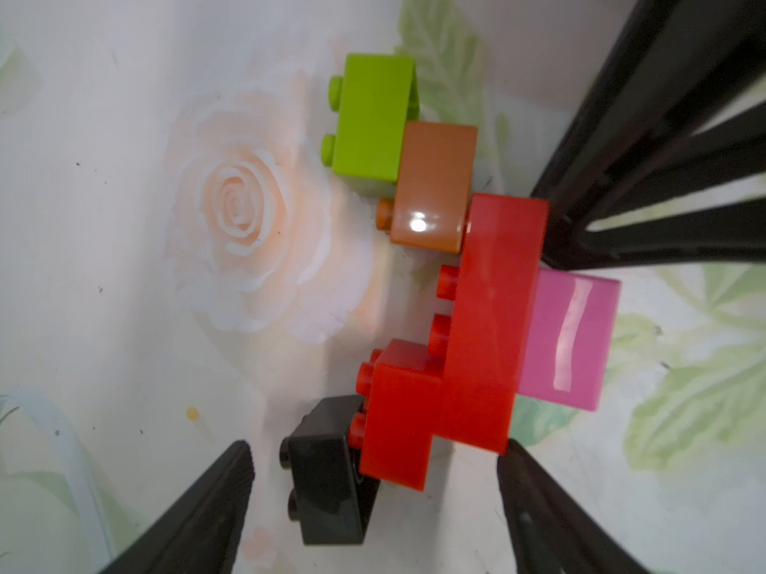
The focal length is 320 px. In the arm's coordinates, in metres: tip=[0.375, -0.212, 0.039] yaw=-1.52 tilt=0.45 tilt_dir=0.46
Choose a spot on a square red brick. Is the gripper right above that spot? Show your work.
Square red brick: at (401, 422)
Going straight down, the gripper lands at: (379, 455)
Gap right in the image: about 0.007 m
Gap up in the image: about 0.011 m
Image right, in the arm's axes = (cos(yaw), sin(yaw)) = (cos(-1.52), sin(-1.52)) = (0.051, -0.999)
Image up, in the arm's axes = (-sin(yaw), cos(yaw)) = (0.999, 0.051)
Move = gap right * image right + gap up * image up = 0.007 * (0.051, -0.999) + 0.011 * (0.999, 0.051) = (0.011, -0.006) m
Goal = tip + move = (0.375, -0.212) + (0.011, -0.006) = (0.386, -0.218) m
Length of the move = sqrt(0.011^2 + (-0.006)^2) = 0.013 m
Lined up (within 0.02 m)? 0.013 < 0.02, so yes
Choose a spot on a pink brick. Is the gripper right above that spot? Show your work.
Pink brick: at (568, 337)
Going straight down, the gripper lands at: (379, 455)
Gap right in the image: about 0.052 m
Gap up in the image: about 0.035 m
Image right, in the arm's axes = (cos(yaw), sin(yaw)) = (cos(-1.52), sin(-1.52)) = (0.051, -0.999)
Image up, in the arm's axes = (-sin(yaw), cos(yaw)) = (0.999, 0.051)
Move = gap right * image right + gap up * image up = 0.052 * (0.051, -0.999) + 0.035 * (0.999, 0.051) = (0.038, -0.050) m
Goal = tip + move = (0.375, -0.212) + (0.038, -0.050) = (0.413, -0.262) m
Length of the move = sqrt(0.038^2 + (-0.050)^2) = 0.063 m
Lined up (within 0.02 m)? 0.063 >= 0.02, so no
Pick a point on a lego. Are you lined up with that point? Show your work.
Lego: at (490, 323)
Going straight down, the gripper lands at: (379, 455)
Gap right in the image: about 0.031 m
Gap up in the image: about 0.039 m
Image right, in the arm's axes = (cos(yaw), sin(yaw)) = (cos(-1.52), sin(-1.52)) = (0.051, -0.999)
Image up, in the arm's axes = (-sin(yaw), cos(yaw)) = (0.999, 0.051)
Move = gap right * image right + gap up * image up = 0.031 * (0.051, -0.999) + 0.039 * (0.999, 0.051) = (0.041, -0.029) m
Goal = tip + move = (0.375, -0.212) + (0.041, -0.029) = (0.416, -0.241) m
Length of the move = sqrt(0.041^2 + (-0.029)^2) = 0.050 m
Lined up (within 0.02 m)? 0.050 >= 0.02, so no
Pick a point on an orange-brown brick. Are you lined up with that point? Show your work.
Orange-brown brick: at (430, 189)
Going straight down, the gripper lands at: (379, 455)
Gap right in the image: about 0.015 m
Gap up in the image: about 0.074 m
Image right, in the arm's axes = (cos(yaw), sin(yaw)) = (cos(-1.52), sin(-1.52)) = (0.051, -0.999)
Image up, in the arm's axes = (-sin(yaw), cos(yaw)) = (0.999, 0.051)
Move = gap right * image right + gap up * image up = 0.015 * (0.051, -0.999) + 0.074 * (0.999, 0.051) = (0.075, -0.011) m
Goal = tip + move = (0.375, -0.212) + (0.075, -0.011) = (0.450, -0.223) m
Length of the move = sqrt(0.075^2 + (-0.011)^2) = 0.076 m
Lined up (within 0.02 m)? 0.076 >= 0.02, so no
